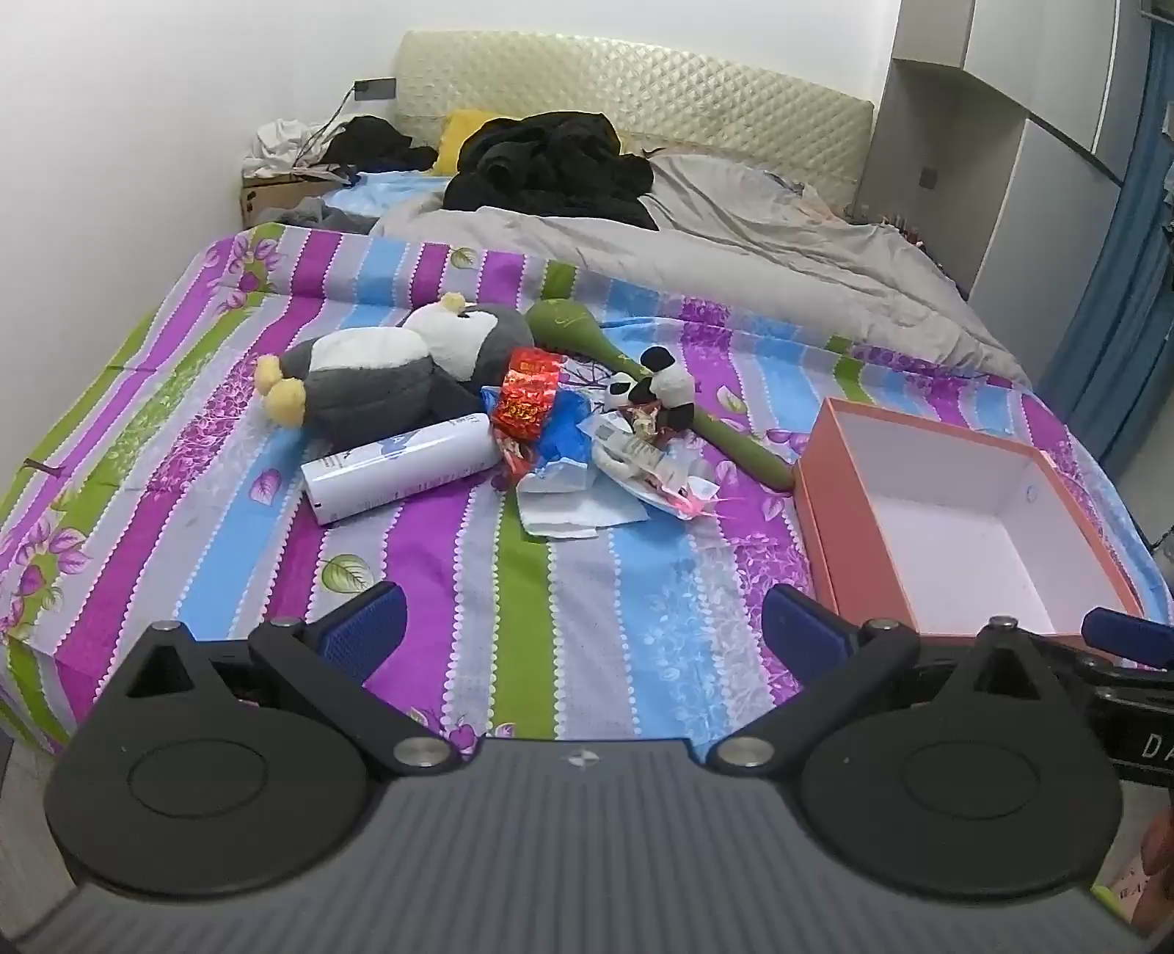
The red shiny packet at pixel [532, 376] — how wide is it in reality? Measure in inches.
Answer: around 2.2 inches
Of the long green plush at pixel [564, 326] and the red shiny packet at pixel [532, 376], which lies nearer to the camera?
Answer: the red shiny packet
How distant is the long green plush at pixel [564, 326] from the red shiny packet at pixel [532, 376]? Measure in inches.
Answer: around 8.2 inches
